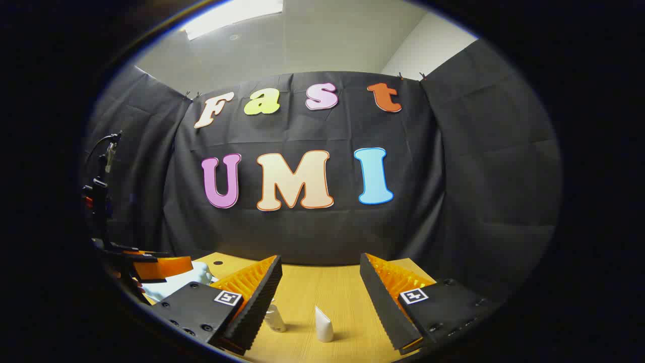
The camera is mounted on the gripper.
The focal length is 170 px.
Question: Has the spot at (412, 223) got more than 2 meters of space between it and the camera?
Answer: nope

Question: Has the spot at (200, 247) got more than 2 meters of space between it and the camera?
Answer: nope

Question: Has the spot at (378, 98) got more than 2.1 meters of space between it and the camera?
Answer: nope

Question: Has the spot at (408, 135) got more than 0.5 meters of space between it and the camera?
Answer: yep

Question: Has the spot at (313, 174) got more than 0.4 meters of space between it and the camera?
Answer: yep

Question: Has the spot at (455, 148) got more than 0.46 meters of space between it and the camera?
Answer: yep

